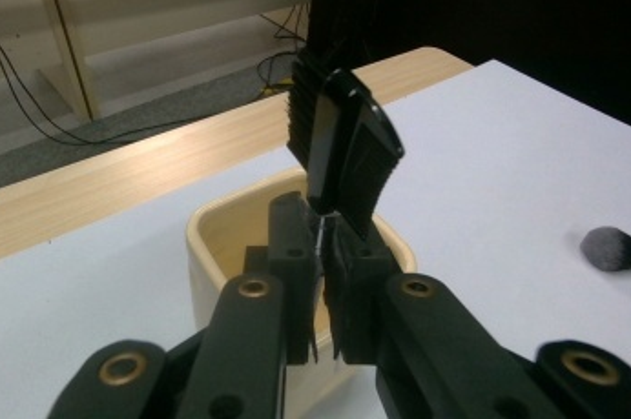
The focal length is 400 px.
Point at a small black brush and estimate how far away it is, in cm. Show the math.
Location: (615, 252)
Edge pixels: (620, 269), (622, 231)
Size in the image = √((622 - 620)² + (269 - 231)²) = 38 px
Physical size ≈ 3.0 cm
Distance from the camera = focal length · physical size / size in the image = 400 · 3.0 / 38 = 31.6 cm
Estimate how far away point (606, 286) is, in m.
0.303
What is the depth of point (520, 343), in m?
0.263
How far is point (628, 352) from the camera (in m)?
0.266
